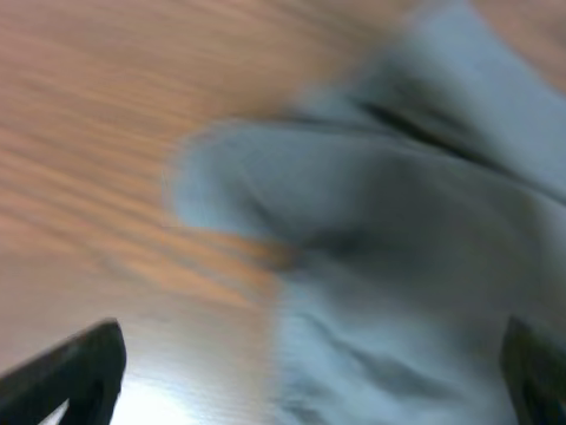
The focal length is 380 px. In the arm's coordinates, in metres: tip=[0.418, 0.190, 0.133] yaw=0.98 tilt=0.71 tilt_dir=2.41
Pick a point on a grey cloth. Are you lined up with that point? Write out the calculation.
Grey cloth: at (462, 204)
Where the gripper would land if lowered vertically: (281, 333)
Offset right in the image ≈ 0.124 m
Offset up in the image ≈ 0.084 m
Image right, in the arm's axes = (cos(yaw), sin(yaw)) = (cos(0.98), sin(0.98)) = (0.557, 0.830)
Image up, in the arm's axes = (-sin(yaw), cos(yaw)) = (-0.830, 0.557)
Move = offset right × image right + offset up × image up = 0.124 × (0.557, 0.830) + 0.084 × (-0.830, 0.557) = (-0.001, 0.150) m
New position = tip + move = (0.418, 0.190) + (-0.001, 0.150) = (0.417, 0.340) m
Length of the move = √((-0.001)² + 0.150²) = 0.150 m
Lined up (within 0.02 m)? 0.150 ≥ 0.02, so no
